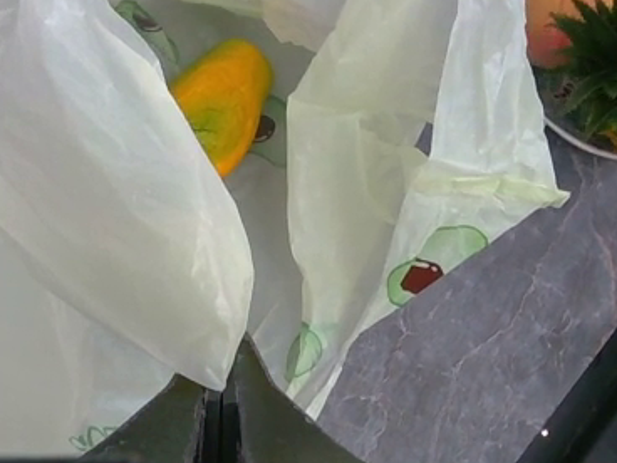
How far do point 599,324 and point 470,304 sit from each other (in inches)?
4.61

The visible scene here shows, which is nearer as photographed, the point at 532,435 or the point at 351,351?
the point at 351,351

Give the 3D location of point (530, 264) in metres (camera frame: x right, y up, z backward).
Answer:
(0.165, -0.025, -0.516)

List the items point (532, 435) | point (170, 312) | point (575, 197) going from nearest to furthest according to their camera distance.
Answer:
1. point (170, 312)
2. point (532, 435)
3. point (575, 197)

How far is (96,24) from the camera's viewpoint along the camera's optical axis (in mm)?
123

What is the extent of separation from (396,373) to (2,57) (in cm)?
35.8

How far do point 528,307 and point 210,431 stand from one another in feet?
1.46

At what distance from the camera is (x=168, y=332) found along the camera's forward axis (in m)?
0.12

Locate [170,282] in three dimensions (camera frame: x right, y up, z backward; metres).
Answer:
(-0.025, -0.009, -0.115)

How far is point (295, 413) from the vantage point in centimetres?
9.8

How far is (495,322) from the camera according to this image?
485 mm

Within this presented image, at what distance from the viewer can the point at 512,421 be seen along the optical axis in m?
0.46

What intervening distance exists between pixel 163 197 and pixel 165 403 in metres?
0.04

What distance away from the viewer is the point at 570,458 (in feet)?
1.58

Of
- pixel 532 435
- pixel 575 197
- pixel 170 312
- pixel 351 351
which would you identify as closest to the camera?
pixel 170 312

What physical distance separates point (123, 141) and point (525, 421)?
423mm

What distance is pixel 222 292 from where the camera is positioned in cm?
11.5

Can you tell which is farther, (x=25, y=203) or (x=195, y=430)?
(x=25, y=203)

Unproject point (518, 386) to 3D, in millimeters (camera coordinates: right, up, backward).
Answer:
(146, -109, -476)

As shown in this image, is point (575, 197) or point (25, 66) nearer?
point (25, 66)

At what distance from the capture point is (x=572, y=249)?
538 mm

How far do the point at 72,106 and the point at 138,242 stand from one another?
0.03 m

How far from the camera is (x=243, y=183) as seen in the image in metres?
0.41
